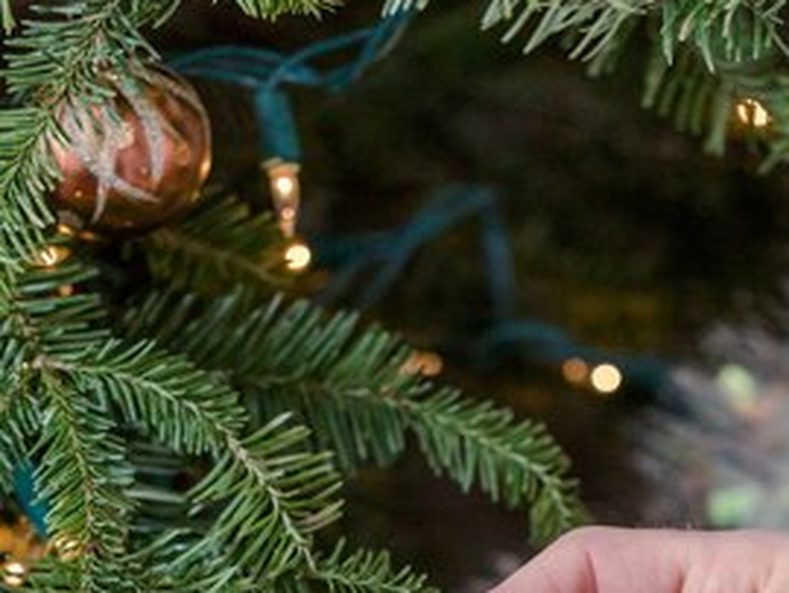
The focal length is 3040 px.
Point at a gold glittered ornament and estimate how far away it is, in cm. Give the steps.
Location: (132, 156)
Endpoints: (65, 214), (197, 97)
Size in the image = √((197 − 65)² + (214 − 97)²) = 176 px
Real size ≈ 3.7 cm
Distance from the camera = focal length × real size / size in the image = 3040 × 3.7 / 176 = 63.9 cm
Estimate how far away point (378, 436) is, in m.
0.721
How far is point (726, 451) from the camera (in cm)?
96.7
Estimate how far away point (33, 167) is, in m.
0.613
